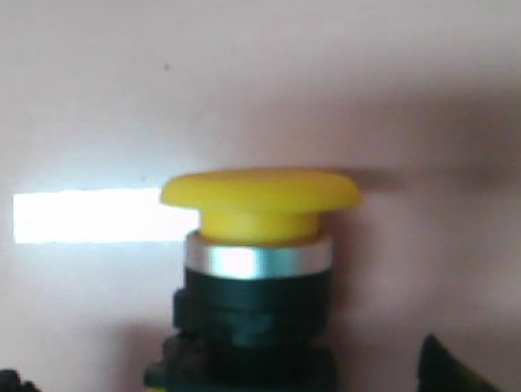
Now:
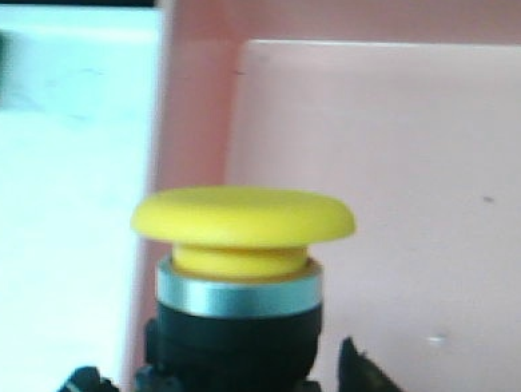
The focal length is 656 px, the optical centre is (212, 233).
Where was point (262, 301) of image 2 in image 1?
moved
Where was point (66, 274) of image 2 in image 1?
out of view
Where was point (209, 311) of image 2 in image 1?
moved
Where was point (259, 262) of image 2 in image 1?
moved
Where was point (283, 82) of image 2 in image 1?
out of view
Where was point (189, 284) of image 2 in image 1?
moved
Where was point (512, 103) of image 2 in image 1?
out of view
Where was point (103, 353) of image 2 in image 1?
out of view
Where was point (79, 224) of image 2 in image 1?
out of view
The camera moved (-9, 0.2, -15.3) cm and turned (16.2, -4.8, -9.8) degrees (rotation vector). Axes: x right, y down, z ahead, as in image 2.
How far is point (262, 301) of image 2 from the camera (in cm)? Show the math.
In image 1: it moved, so can't triangulate
Estimated depth ≈ 9.3 cm
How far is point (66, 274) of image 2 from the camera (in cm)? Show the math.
In image 1: out of view, so can't triangulate
Estimated depth ≈ 34.4 cm
